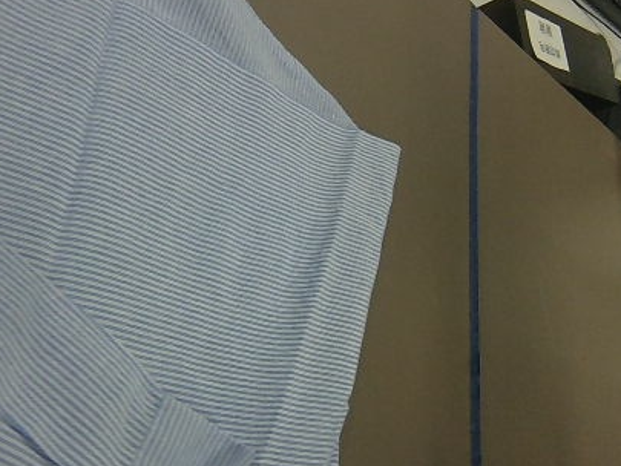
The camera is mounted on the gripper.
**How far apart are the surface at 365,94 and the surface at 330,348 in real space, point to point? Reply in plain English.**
In the real scene, the surface at 365,94 and the surface at 330,348 are separated by 157 millimeters, point to point.

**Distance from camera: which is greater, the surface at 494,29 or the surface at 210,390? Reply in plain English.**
Looking at the surface at 494,29 and the surface at 210,390, the one further back is the surface at 494,29.

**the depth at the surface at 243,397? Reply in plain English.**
Measured from the camera, the surface at 243,397 is 293 millimeters away.

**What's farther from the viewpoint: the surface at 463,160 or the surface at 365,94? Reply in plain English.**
Comparing the surface at 463,160 with the surface at 365,94, the object at greater depth is the surface at 463,160.

